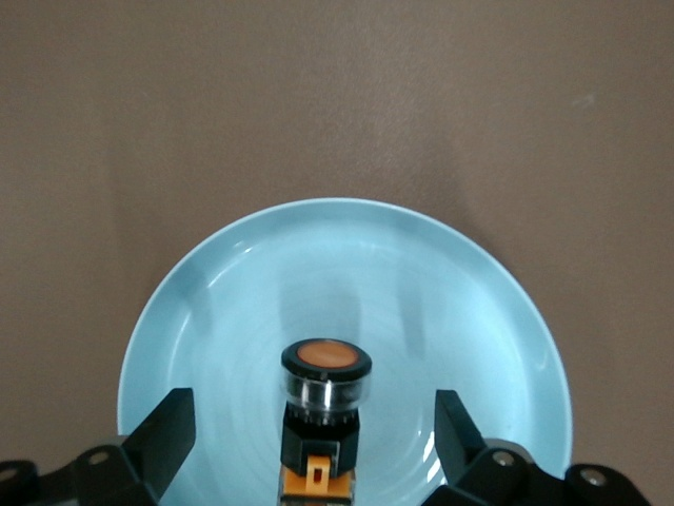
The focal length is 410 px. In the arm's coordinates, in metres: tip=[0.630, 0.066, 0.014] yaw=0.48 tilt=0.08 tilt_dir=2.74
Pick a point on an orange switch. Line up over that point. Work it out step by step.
Orange switch: at (324, 391)
Spot straight below the gripper: (314, 411)
Gap right in the image ≈ 0.006 m
Gap up in the image ≈ 0.015 m
Image right, in the arm's axes = (cos(yaw), sin(yaw)) = (cos(0.48), sin(0.48)) = (0.887, 0.462)
Image up, in the arm's axes = (-sin(yaw), cos(yaw)) = (-0.462, 0.887)
Move = gap right × image right + gap up × image up = 0.006 × (0.887, 0.462) + 0.015 × (-0.462, 0.887) = (-0.002, 0.016) m
Target = tip + move = (0.630, 0.066) + (-0.002, 0.016) = (0.628, 0.082) m
Length of the move = √((-0.002)² + 0.016²) = 0.016 m
Lined up already (within 0.02 m)? 0.016 < 0.02, so yes
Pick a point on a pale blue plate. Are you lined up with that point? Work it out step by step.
Pale blue plate: at (264, 274)
Spot straight below the gripper: (314, 411)
Gap right in the image ≈ -0.022 m
Gap up in the image ≈ 0.055 m
Image right, in the arm's axes = (cos(yaw), sin(yaw)) = (cos(0.48), sin(0.48)) = (0.887, 0.462)
Image up, in the arm's axes = (-sin(yaw), cos(yaw)) = (-0.462, 0.887)
Move = gap right × image right + gap up × image up = -0.022 × (0.887, 0.462) + 0.055 × (-0.462, 0.887) = (-0.045, 0.039) m
Target = tip + move = (0.630, 0.066) + (-0.045, 0.039) = (0.585, 0.105) m
Length of the move = √((-0.045)² + 0.039²) = 0.060 m
Lined up (within 0.02 m)? 0.060 ≥ 0.02, so no
